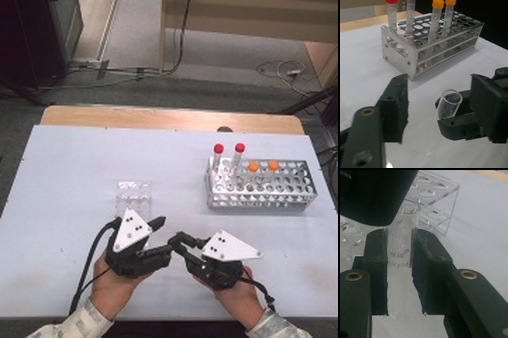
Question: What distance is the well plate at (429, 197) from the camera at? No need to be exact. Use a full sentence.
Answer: The range from the camera to the well plate at (429, 197) is 8in.

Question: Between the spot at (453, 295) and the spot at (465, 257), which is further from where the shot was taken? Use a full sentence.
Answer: Comparing how far the spot at (465, 257) and the spot at (453, 295) are from the camera, the farther is the spot at (465, 257).

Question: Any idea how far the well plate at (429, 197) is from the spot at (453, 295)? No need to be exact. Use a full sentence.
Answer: Measured point to point, the well plate at (429, 197) and the spot at (453, 295) are 6in apart.

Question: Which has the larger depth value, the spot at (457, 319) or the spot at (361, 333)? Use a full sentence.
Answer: Comparing how far the spot at (457, 319) and the spot at (361, 333) are from the camera, the farther is the spot at (457, 319).

